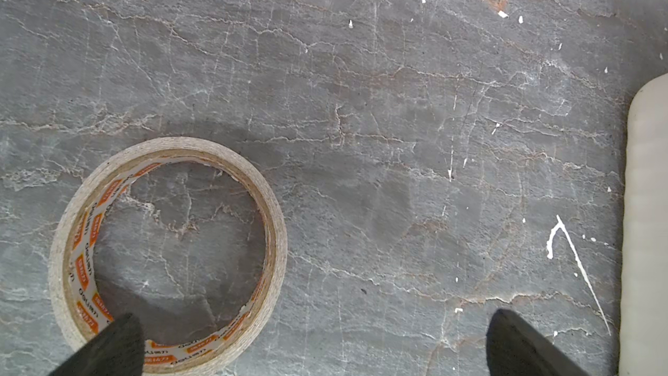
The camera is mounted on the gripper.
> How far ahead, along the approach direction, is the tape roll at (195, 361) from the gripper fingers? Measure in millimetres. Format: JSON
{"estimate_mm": 26}
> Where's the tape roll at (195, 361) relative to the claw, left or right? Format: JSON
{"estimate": "left"}
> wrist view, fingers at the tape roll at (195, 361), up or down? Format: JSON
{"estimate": "down"}
